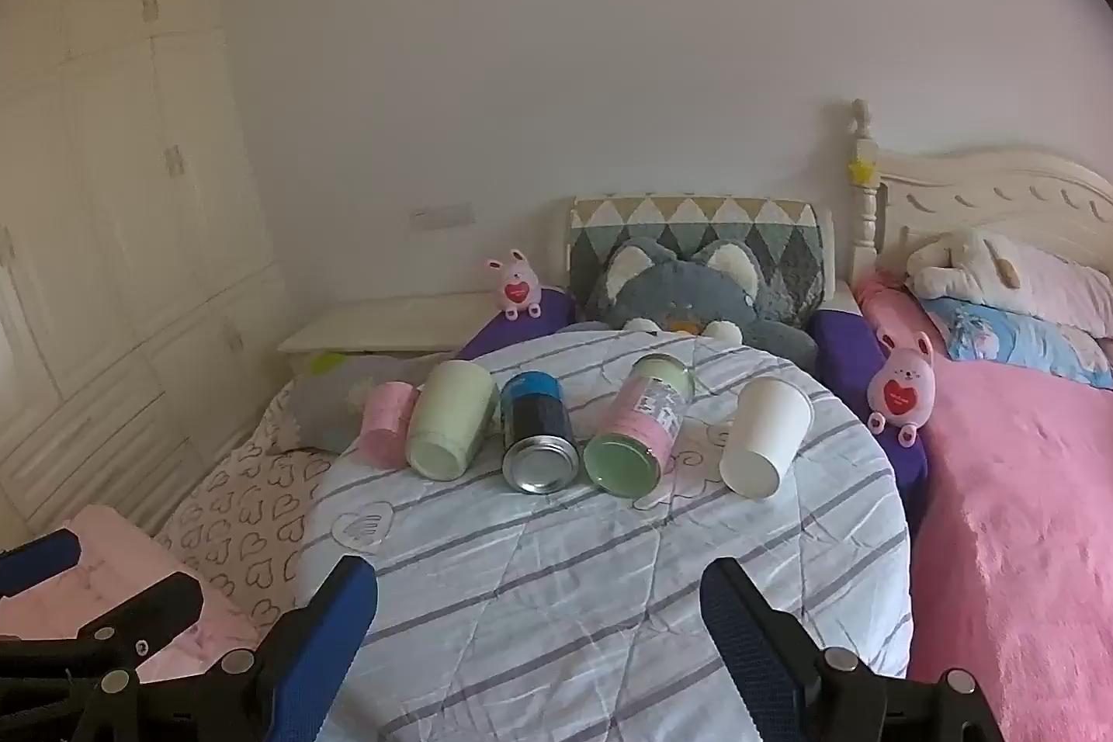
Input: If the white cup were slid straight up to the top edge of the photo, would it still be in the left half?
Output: no
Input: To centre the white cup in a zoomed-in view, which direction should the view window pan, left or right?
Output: right
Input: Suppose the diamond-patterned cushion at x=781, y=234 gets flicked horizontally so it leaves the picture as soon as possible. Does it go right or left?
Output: right
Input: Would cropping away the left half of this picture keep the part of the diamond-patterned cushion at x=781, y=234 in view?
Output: yes
